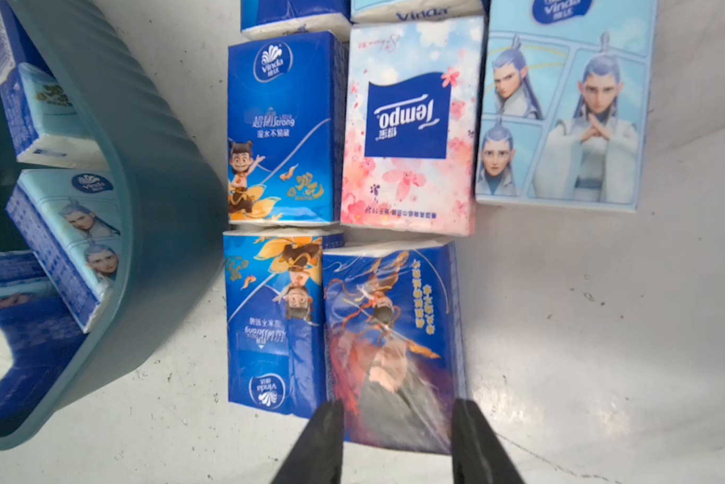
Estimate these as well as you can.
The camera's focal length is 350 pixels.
My fingers vs the box @ (145, 209): how far apart, left to right? Tell me briefly.
Maybe 9.6 cm to the left.

Going 2 cm along the direction the fingers point: short of the dark picture packet @ (389, 319) still?
Yes.

What forward advance puts the fingertips level with the box @ (145, 209)? Tell me briefly.
Estimated 5.8 cm.

To get the box @ (145, 209) straight ahead of the gripper, up or down in its camera view? Answer in a sentence.
I'd say up.

lateral offset of the dark picture packet @ (389, 319) from the gripper fingers? Tell me briefly.
About 0.3 cm to the left, I think.

